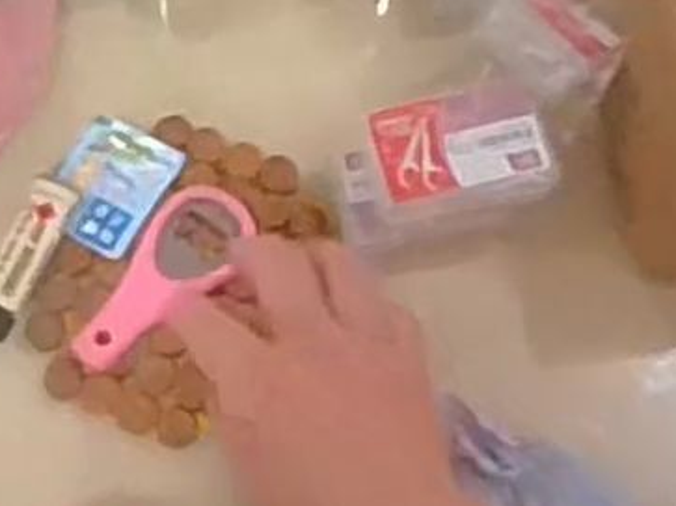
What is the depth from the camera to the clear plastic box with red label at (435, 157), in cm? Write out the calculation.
Edge pixels: (338, 197), (551, 140)
Real span across the line of sight: about 9.6 cm
Span in the image = sqrt((551 - 338)^2 + (197 - 140)^2) = 220 px
Focal length: about 1330 px
Depth = focal length * real span / span in the image = 1330 * 9.6 / 220 = 58.0 cm
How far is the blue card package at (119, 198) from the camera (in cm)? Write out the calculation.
Edge pixels: (145, 132), (71, 242)
Real span across the line of sight: about 6.1 cm
Span in the image = sqrt((145 - 71)^2 + (242 - 132)^2) = 133 px
Depth = focal length * real span / span in the image = 1330 * 6.1 / 133 = 61.0 cm
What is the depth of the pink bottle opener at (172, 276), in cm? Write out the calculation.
Edge pixels: (223, 189), (105, 373)
Real span across the line of sight: about 9.8 cm
Span in the image = sqrt((223 - 105)^2 + (373 - 189)^2) = 219 px
Depth = focal length * real span / span in the image = 1330 * 9.8 / 219 = 59.5 cm
